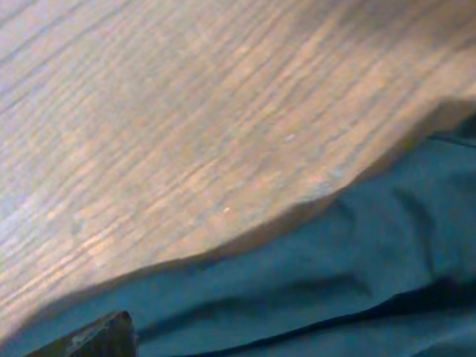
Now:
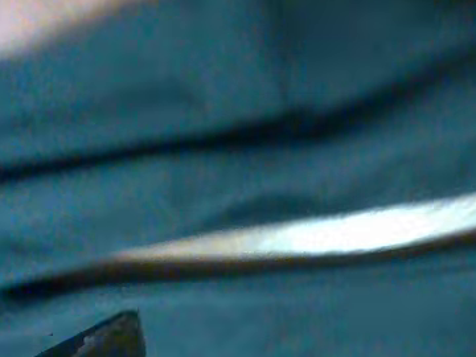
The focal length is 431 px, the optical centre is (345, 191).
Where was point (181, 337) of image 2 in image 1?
out of view
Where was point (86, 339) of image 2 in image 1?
on the gripper
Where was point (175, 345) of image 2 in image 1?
out of view
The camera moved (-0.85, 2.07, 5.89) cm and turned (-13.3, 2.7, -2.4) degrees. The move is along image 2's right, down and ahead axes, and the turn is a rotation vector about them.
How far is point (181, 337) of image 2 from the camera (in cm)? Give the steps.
Same point in image 1: out of view, so can't triangulate
Estimated depth ≈ 22.4 cm
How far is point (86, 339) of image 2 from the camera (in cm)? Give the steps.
Same point in image 1: it moves with the camera, so can't triangulate
Estimated depth ≈ 7.7 cm
